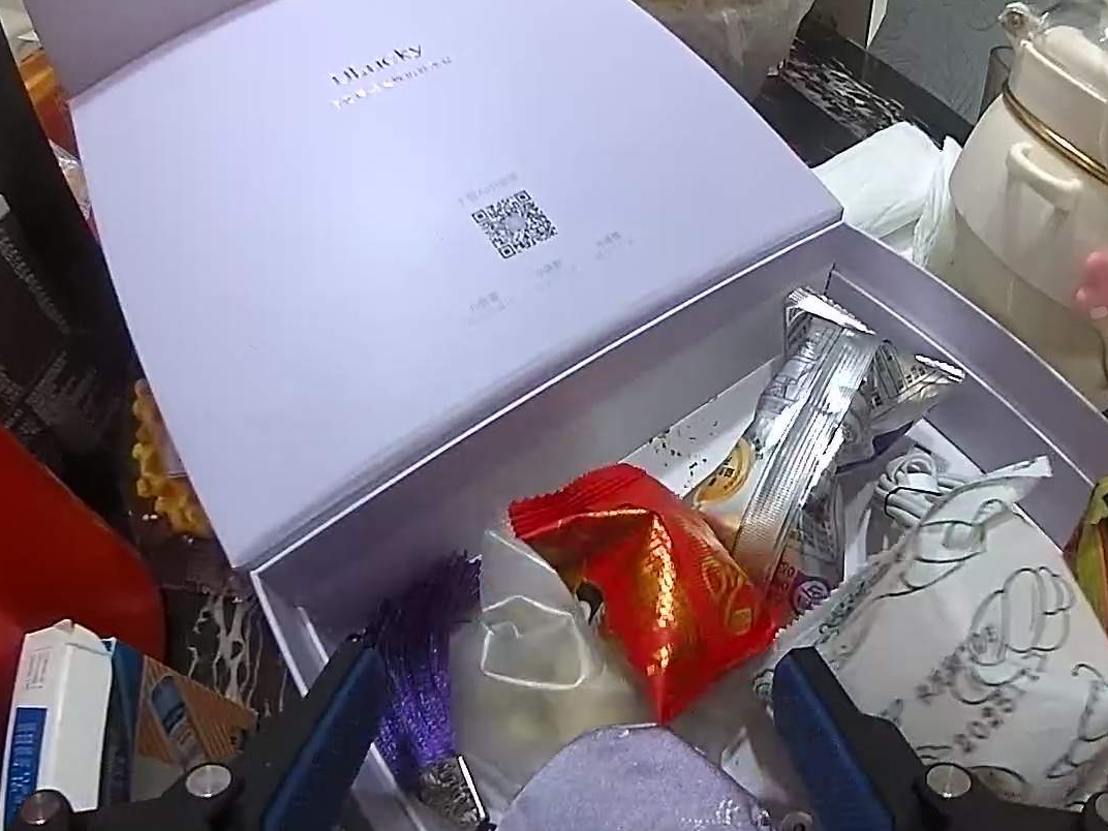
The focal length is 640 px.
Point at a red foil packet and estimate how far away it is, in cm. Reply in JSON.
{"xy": [680, 611], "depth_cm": 13.1}
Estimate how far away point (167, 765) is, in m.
0.125
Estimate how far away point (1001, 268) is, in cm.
15.8
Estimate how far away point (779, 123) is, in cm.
34.9
